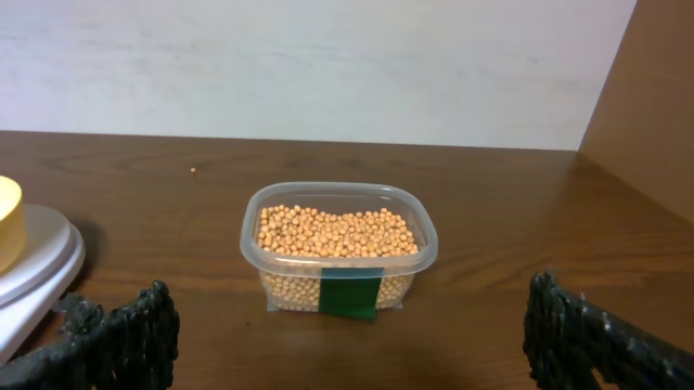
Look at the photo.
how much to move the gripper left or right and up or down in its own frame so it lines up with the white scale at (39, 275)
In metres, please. 0.234m to the left, 0.098m down
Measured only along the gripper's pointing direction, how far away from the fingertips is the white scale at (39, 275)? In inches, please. 5.6in
